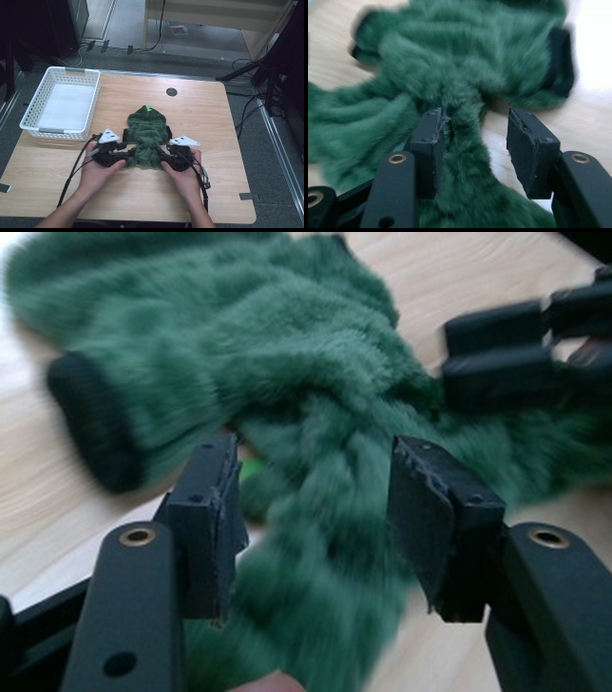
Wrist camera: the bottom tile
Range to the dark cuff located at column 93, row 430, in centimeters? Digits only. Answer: 13.2
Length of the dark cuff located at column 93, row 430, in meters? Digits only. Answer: 0.049
